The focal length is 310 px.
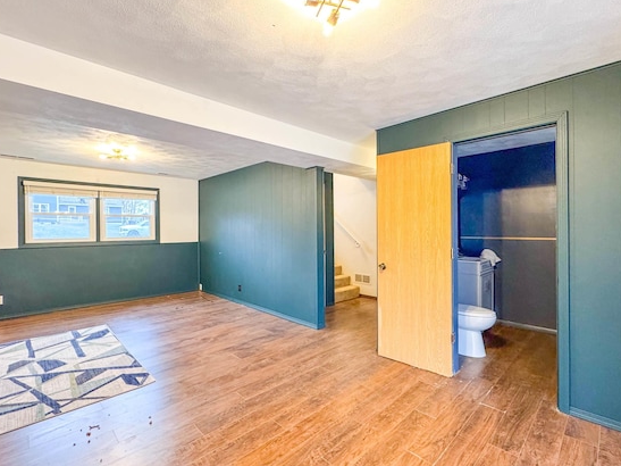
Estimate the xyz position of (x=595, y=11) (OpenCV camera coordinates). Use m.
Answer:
(1.40, -1.09, 1.51)

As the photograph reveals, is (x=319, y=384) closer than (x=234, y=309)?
Yes

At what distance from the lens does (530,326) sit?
3.97 metres

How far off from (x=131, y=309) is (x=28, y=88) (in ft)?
13.5

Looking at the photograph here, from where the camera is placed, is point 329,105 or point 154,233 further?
point 154,233

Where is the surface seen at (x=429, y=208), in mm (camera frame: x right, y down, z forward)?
(1068, -220, 2770)

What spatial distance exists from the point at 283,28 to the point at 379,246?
2.14 meters

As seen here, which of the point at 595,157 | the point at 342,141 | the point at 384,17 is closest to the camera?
the point at 384,17

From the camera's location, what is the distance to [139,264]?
578cm

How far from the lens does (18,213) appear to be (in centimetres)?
464

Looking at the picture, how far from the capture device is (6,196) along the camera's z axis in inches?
179

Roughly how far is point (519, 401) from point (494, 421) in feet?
1.29

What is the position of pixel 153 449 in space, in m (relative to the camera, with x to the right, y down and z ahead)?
(-0.93, 1.29, 1.85)

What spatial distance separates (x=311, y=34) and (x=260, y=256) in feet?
12.3

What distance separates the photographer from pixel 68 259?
199 inches

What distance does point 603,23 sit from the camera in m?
1.60

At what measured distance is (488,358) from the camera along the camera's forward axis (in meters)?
3.10

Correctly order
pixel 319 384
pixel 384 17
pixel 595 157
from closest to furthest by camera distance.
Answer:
pixel 384 17
pixel 595 157
pixel 319 384

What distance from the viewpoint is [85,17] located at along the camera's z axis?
1539mm

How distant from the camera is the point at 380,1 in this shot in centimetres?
144

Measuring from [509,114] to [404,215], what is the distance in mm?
1138

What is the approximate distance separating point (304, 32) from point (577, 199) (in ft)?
7.00

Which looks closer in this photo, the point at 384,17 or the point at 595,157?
the point at 384,17
